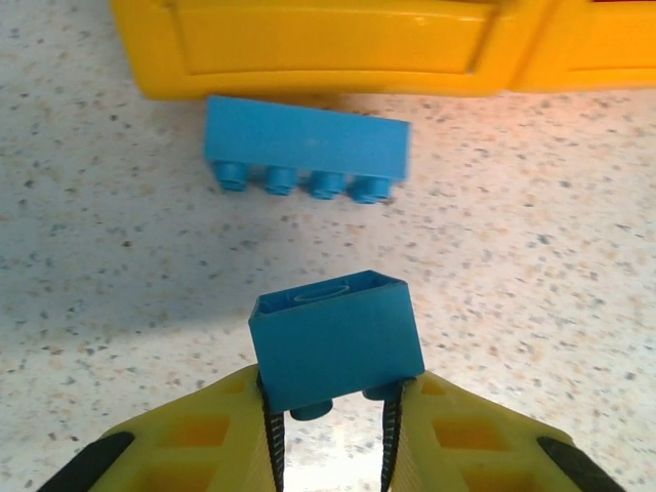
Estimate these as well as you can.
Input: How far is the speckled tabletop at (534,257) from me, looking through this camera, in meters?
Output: 0.169
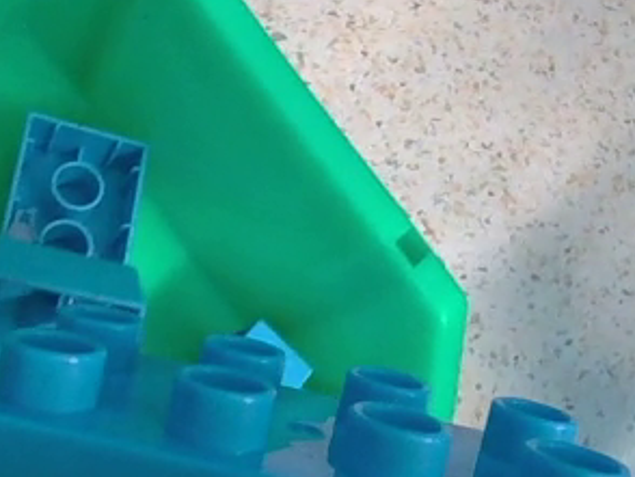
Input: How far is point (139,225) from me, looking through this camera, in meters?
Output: 0.235
